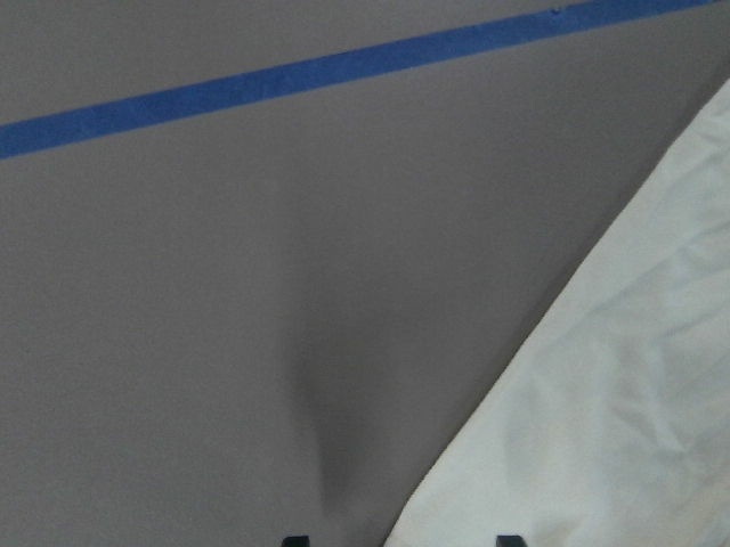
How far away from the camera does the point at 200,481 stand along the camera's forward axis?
16.5 centimetres

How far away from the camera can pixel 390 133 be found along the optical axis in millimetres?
177

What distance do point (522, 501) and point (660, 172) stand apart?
0.13 m

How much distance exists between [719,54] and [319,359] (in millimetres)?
185

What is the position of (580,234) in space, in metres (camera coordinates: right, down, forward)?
(0.075, -0.015, 0.187)

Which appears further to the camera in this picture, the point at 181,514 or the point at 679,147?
the point at 679,147

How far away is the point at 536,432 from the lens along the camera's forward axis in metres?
0.18

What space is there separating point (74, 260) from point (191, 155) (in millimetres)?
47

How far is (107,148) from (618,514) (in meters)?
0.21

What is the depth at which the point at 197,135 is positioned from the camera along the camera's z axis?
6.58 inches

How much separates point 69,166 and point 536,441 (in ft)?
0.57

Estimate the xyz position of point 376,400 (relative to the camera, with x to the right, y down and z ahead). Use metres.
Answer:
(0.004, 0.041, 0.174)

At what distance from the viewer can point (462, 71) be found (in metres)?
0.18

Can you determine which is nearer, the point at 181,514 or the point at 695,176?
the point at 181,514

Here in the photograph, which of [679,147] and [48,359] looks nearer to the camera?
[48,359]

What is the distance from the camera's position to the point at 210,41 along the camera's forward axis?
168 millimetres

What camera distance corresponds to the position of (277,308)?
170 millimetres

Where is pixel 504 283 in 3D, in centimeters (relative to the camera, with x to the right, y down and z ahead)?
(4.8, 0.2, 18.2)

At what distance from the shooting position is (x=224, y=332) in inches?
6.57

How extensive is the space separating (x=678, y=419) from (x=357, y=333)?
0.390ft

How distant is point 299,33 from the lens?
0.567ft
